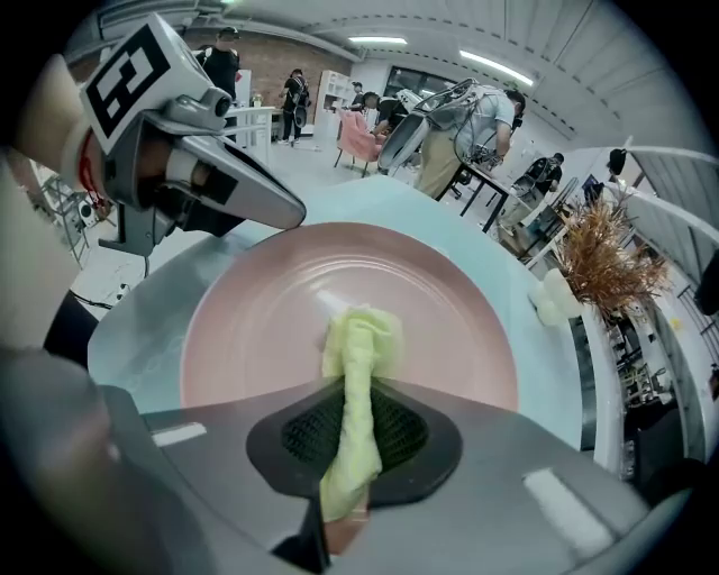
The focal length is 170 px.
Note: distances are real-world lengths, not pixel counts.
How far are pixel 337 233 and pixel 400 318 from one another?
10.2 cm

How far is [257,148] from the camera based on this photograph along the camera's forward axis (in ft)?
7.071

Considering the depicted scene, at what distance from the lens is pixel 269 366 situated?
0.352 feet

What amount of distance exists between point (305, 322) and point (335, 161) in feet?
10.668

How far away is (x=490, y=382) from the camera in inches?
4.53

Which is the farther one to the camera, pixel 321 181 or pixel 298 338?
pixel 321 181

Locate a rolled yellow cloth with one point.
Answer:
(360, 343)

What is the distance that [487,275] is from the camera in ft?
0.782

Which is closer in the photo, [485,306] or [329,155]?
[485,306]

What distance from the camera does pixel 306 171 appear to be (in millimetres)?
2005

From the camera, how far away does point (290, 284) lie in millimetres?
141

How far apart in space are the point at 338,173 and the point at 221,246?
258.2 cm

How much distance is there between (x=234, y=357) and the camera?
0.326 feet

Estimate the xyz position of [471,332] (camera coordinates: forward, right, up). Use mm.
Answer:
(147, 112, -43)

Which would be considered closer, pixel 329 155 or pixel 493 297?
pixel 493 297

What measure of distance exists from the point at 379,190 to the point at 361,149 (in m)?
2.344

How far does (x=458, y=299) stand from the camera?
162mm

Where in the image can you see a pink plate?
(281, 293)

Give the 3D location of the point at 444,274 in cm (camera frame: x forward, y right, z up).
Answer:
(16.8, 9.2, 1.6)
